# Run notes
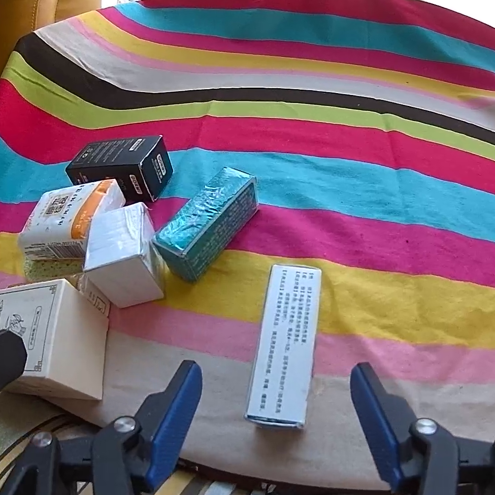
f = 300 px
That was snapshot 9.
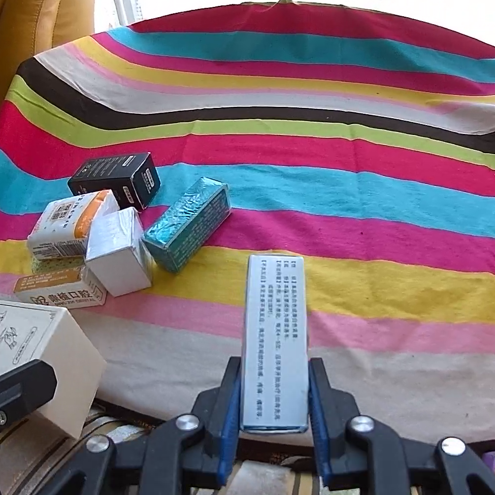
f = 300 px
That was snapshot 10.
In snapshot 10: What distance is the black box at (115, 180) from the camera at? About 22.0 cm.
